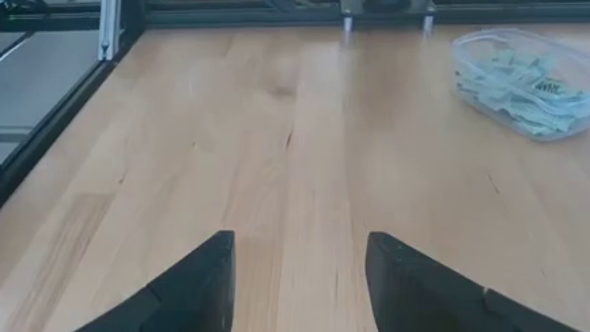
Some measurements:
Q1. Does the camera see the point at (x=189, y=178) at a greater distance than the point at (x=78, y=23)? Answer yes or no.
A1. no

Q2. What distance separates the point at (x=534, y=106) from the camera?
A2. 412 mm

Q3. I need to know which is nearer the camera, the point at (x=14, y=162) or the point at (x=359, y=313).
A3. the point at (x=359, y=313)

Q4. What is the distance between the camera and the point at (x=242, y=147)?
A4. 405 mm

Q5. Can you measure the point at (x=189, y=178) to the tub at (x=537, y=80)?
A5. 328 mm

